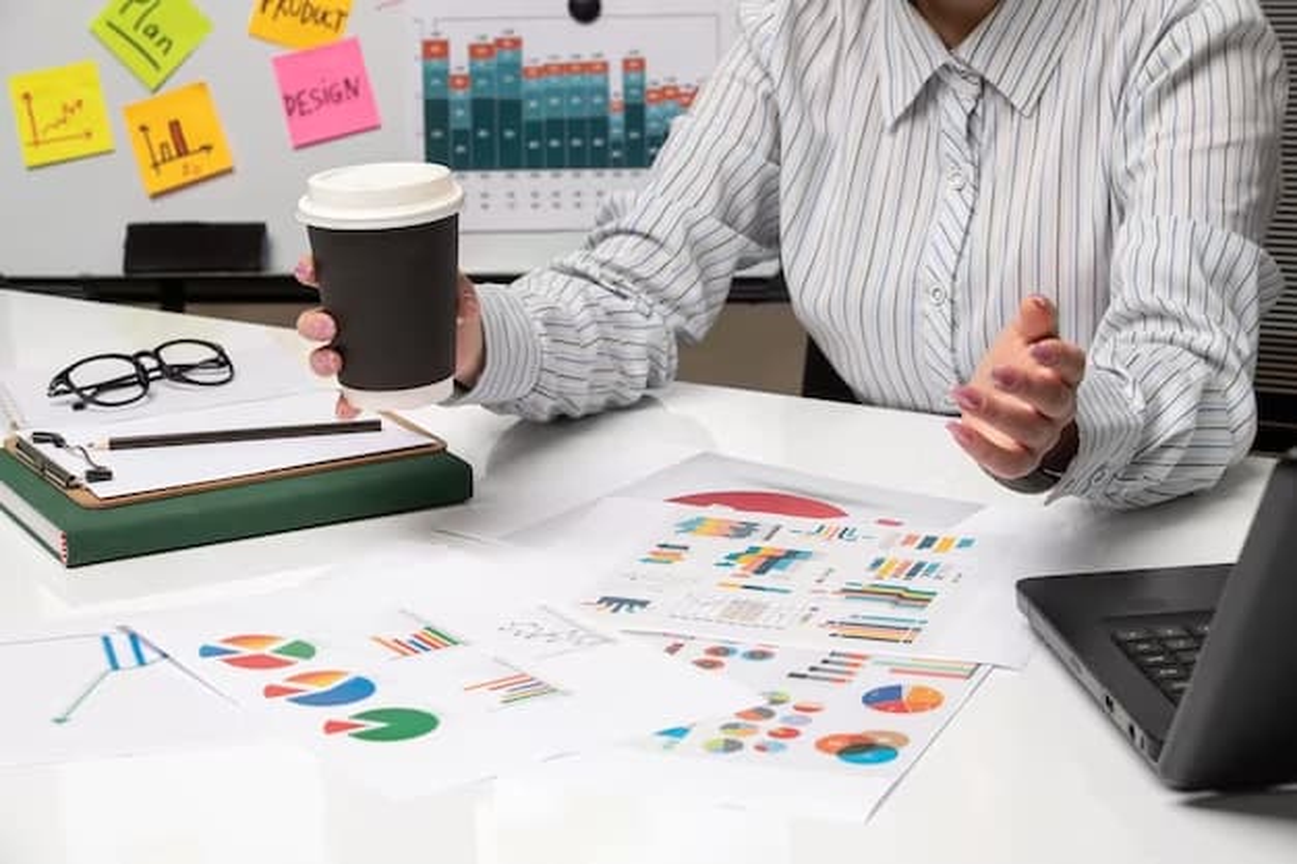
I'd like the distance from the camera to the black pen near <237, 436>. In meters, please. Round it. The black pen near <237, 436> sits about 1.53 meters away.
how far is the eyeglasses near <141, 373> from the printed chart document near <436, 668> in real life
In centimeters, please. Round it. I'd say 44 centimeters.
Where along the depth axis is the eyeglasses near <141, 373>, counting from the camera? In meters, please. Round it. Around 1.64 meters.
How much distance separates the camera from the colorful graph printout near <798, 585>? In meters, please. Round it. Close to 1.36 meters.
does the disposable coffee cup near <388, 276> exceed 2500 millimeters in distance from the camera no
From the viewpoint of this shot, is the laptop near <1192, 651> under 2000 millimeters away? yes
